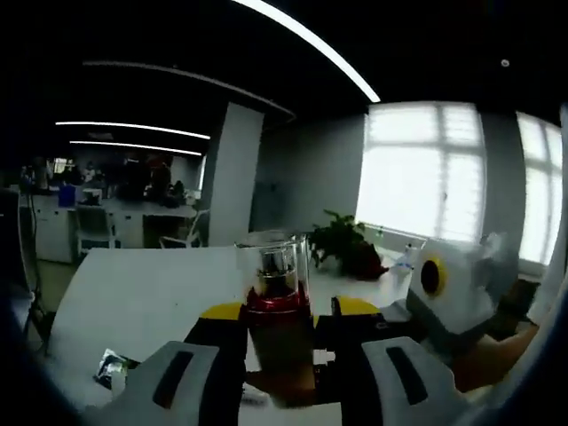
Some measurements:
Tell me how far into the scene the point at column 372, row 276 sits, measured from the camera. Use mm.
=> Measured from the camera, the point at column 372, row 276 is 970 millimetres away.
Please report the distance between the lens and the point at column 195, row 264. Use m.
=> The point at column 195, row 264 has a depth from the camera of 0.85 metres.
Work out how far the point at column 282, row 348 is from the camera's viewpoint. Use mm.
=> The distance from the camera to the point at column 282, row 348 is 89 millimetres.
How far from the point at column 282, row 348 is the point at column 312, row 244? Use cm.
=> The Euclidean distance from the point at column 312, row 244 to the point at column 282, row 348 measures 105 centimetres.
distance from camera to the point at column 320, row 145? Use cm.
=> The camera sees the point at column 320, row 145 at a depth of 297 centimetres.
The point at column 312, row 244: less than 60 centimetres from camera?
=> no
